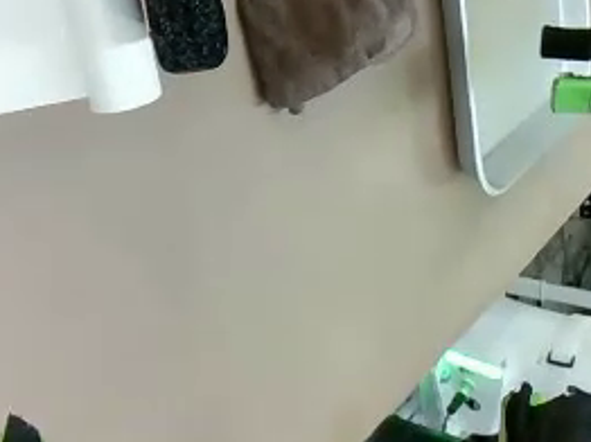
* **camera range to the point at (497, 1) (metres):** 0.708
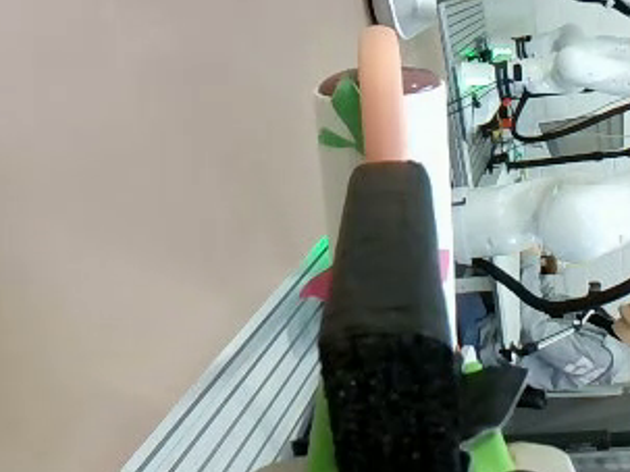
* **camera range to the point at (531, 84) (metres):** 2.292
